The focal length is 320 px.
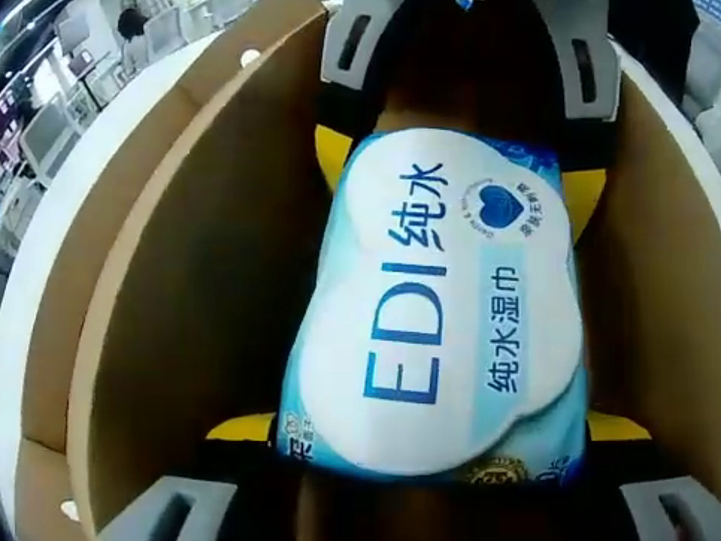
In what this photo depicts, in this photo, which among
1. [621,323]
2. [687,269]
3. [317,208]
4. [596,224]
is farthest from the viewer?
[317,208]

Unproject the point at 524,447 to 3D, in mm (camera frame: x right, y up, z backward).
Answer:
(40, -46, -63)

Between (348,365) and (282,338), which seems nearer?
(348,365)

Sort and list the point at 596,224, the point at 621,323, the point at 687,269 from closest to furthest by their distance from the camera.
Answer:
the point at 687,269
the point at 621,323
the point at 596,224

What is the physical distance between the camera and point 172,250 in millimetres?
80

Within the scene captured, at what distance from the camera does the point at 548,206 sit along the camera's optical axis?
8.6 cm

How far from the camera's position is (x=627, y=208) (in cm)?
8.7

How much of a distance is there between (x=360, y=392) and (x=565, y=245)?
7.1 centimetres

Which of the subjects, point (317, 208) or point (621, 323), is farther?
point (317, 208)

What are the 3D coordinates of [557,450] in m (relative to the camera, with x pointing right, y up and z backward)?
(0.050, -0.049, -0.062)

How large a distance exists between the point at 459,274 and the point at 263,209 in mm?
82

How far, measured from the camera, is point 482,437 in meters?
0.063

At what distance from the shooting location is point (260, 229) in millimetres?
121

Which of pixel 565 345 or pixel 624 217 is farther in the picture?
pixel 624 217

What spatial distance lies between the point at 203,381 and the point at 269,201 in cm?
7.4

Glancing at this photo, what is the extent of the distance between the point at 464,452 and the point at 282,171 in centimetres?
12.6

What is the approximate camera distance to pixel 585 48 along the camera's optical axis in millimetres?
69

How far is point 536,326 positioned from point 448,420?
3.3 cm

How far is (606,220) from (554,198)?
0.147 feet

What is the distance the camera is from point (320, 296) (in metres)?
0.091

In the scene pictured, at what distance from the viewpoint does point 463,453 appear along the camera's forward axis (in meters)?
0.062

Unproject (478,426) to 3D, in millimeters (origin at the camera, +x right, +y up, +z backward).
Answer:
(26, -37, -64)

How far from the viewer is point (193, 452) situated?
0.079m
